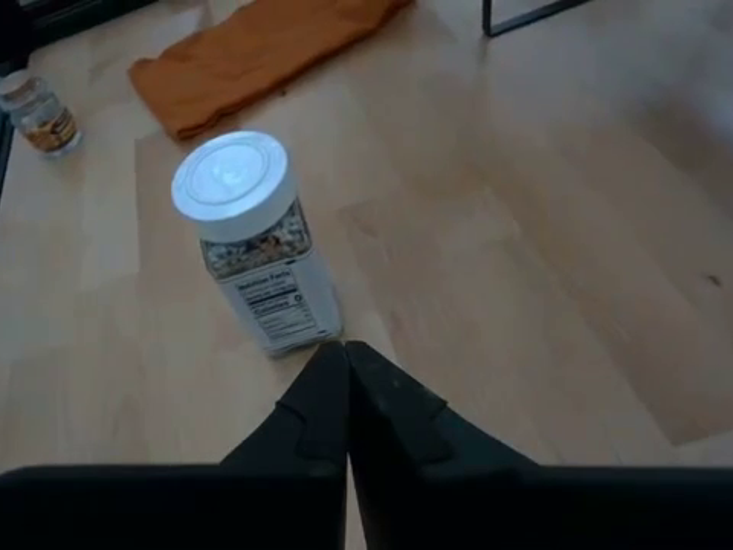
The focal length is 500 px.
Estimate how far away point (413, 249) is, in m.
0.272
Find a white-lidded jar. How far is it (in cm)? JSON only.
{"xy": [234, 188], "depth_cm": 17.6}
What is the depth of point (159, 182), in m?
0.359
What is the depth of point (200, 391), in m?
0.256
